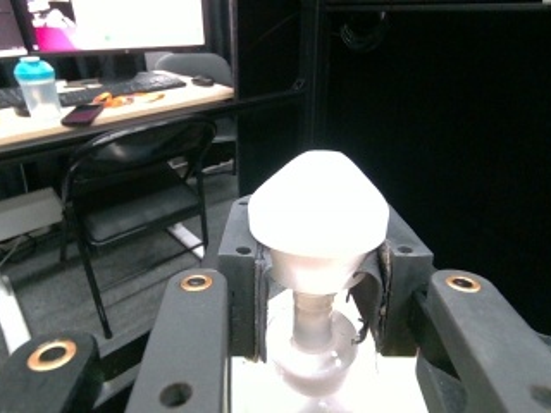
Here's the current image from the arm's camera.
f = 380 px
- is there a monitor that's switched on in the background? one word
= yes
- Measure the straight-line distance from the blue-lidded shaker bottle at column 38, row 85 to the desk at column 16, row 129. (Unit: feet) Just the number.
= 0.4
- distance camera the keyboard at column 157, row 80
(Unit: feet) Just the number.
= 4.6
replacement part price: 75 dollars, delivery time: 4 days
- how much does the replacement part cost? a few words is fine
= 75 dollars
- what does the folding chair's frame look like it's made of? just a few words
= black metal
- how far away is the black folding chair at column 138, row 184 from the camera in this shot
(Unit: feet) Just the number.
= 4.3
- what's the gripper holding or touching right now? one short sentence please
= it's holding a white object with a wide, tapered top and a narrow stem.
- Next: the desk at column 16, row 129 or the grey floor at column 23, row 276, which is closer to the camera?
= desk
